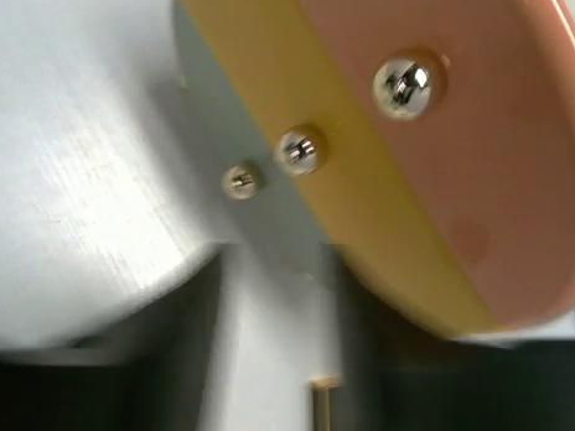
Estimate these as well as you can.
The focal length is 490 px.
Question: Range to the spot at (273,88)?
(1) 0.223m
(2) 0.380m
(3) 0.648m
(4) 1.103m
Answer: 1

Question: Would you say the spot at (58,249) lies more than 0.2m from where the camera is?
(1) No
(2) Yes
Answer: 2

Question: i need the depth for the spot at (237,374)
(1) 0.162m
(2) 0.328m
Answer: 2

